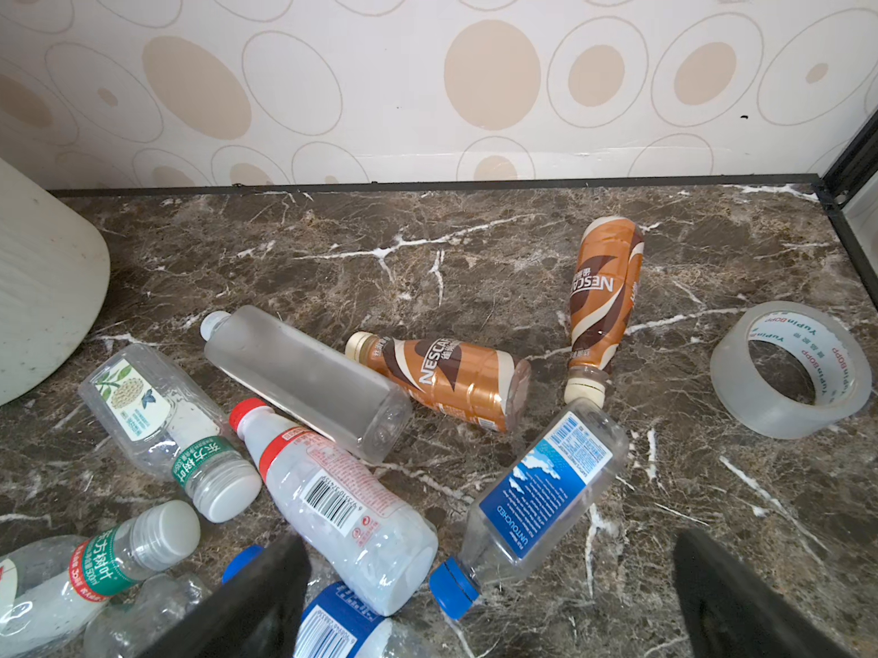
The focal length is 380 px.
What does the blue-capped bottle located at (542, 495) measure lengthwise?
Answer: 6.4 in
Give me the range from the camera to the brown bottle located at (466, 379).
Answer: 11.2 in
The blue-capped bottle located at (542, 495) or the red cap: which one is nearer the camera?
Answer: the blue-capped bottle
